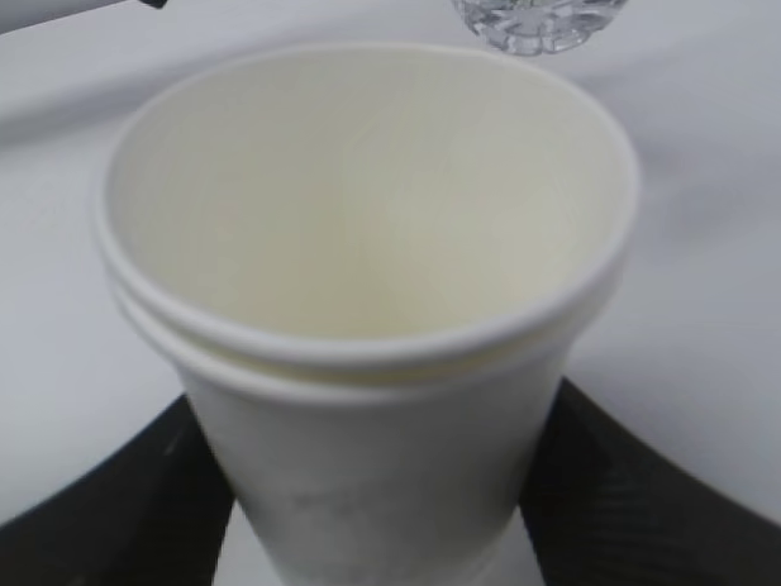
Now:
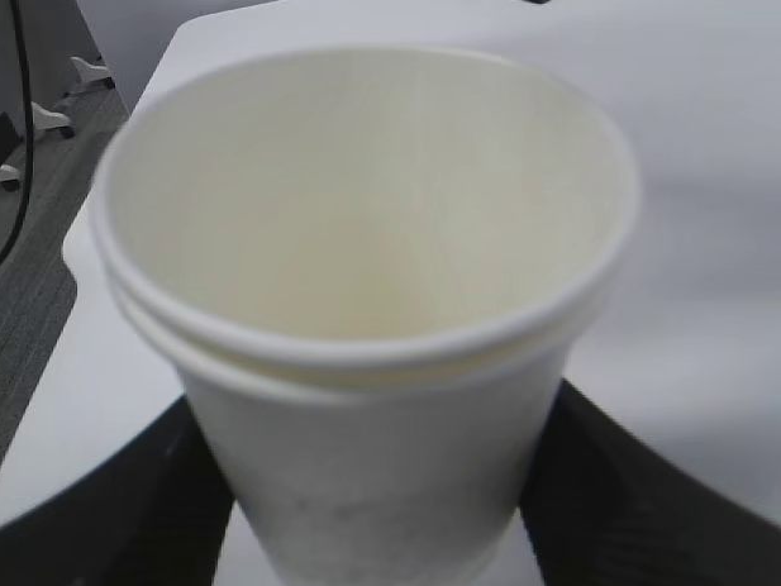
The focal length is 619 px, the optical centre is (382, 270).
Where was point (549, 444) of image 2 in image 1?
on the gripper
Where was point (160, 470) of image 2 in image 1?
on the gripper
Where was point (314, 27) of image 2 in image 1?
[130, 29]
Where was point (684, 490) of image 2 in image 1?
on the gripper
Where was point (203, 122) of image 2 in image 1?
moved
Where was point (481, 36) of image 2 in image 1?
[300, 25]
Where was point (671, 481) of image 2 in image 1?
on the gripper
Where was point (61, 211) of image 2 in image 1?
out of view
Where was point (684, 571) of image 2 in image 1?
on the gripper
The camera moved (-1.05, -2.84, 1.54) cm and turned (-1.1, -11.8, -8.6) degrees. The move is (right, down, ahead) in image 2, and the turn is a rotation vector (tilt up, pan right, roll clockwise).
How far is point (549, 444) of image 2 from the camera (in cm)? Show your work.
Match in image 1: it moves with the camera, so can't triangulate
Depth by eye: about 9.9 cm
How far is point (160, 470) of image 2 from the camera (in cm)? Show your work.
Match in image 1: it moves with the camera, so can't triangulate
Depth by eye: about 8.1 cm
